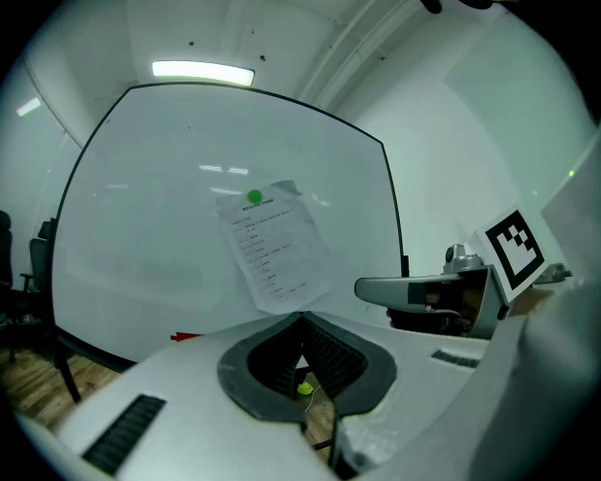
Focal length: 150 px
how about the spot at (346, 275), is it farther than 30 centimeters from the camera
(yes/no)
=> yes
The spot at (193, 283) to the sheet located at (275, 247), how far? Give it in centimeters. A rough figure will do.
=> 19 centimeters
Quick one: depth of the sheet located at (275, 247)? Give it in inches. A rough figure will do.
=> Estimated at 13 inches.
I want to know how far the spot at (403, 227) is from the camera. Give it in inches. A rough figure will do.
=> Close to 37 inches.
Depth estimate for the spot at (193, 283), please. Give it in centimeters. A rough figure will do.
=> The spot at (193, 283) sits about 25 centimeters away.
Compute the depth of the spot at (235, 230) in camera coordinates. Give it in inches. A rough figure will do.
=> Approximately 12 inches.
